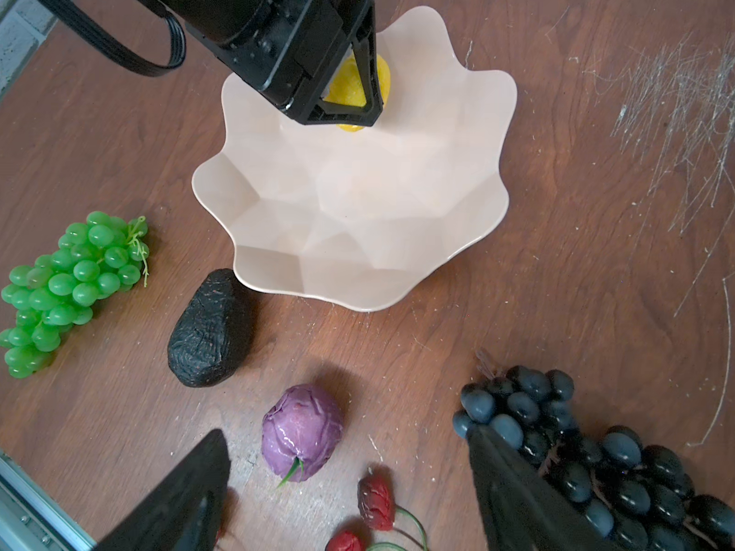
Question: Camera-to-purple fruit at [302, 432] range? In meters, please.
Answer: 0.205

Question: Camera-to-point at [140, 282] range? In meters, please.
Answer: 0.310

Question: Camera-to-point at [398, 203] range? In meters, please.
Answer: 0.282

